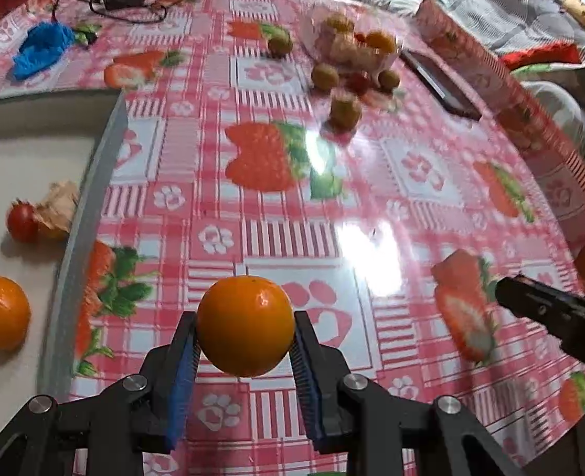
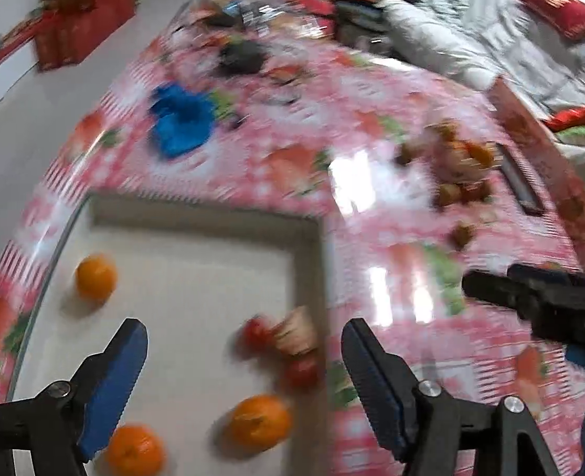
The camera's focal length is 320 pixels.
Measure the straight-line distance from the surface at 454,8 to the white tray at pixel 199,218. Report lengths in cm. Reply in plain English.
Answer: Around 274.6 centimeters.
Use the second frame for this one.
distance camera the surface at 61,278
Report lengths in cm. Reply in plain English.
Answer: 20.3 centimeters from the camera.
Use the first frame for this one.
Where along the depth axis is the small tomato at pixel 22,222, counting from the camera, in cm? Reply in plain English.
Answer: Around 12.7 centimeters.
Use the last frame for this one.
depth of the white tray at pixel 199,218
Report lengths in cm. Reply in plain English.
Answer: Estimated at 26.1 centimeters.
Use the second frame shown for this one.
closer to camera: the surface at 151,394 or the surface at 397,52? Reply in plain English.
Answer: The nearer one is the surface at 151,394.
